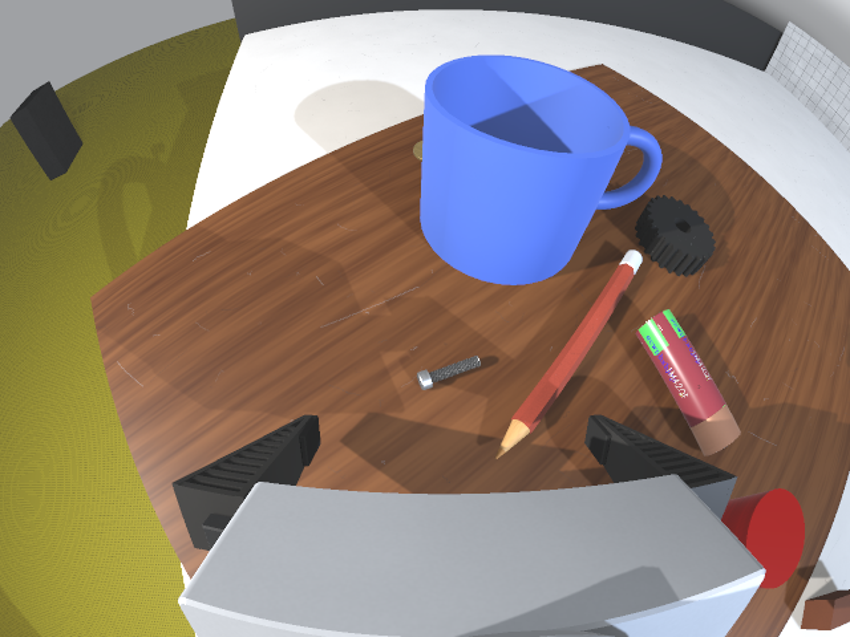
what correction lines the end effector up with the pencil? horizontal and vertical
right: 2.0 inches, then up: 0.9 inches

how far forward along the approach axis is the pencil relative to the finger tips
1.1 inches

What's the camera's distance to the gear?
7.4 inches

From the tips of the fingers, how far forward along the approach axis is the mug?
0.5 inches

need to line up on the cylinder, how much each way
right: 4.3 inches, then down: 0.8 inches

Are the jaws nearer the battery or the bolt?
the bolt

